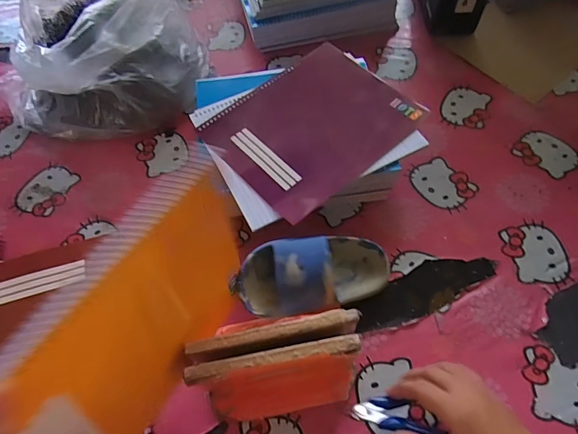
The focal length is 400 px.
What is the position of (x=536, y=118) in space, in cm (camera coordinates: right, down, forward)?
(37.4, -14.8, 60.0)

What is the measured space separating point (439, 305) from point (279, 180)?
0.796 feet

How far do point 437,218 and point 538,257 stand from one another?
12.7 cm

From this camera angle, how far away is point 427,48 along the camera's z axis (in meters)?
0.681

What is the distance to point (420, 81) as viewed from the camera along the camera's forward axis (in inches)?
25.49

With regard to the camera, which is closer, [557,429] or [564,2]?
[557,429]

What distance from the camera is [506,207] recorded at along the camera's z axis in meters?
0.531

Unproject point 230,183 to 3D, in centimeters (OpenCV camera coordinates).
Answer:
(-7.1, -4.1, 48.3)

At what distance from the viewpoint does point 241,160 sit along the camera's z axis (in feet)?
1.650

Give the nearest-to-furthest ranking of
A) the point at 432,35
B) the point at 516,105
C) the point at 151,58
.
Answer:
1. the point at 151,58
2. the point at 516,105
3. the point at 432,35

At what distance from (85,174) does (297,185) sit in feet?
1.070

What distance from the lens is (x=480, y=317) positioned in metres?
0.458

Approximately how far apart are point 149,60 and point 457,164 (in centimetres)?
45.8

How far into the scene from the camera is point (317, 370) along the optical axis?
0.430 m

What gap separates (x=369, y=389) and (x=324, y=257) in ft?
0.499

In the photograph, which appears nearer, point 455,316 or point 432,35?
point 455,316

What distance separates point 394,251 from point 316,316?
18.9cm

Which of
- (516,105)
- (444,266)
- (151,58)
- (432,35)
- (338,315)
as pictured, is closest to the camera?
(338,315)

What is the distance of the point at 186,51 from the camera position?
1.985ft

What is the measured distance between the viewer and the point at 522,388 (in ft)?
1.387

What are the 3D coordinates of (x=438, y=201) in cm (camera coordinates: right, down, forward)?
(20.2, -2.0, 53.8)

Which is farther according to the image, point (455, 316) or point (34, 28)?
point (34, 28)

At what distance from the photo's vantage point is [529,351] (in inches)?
17.37
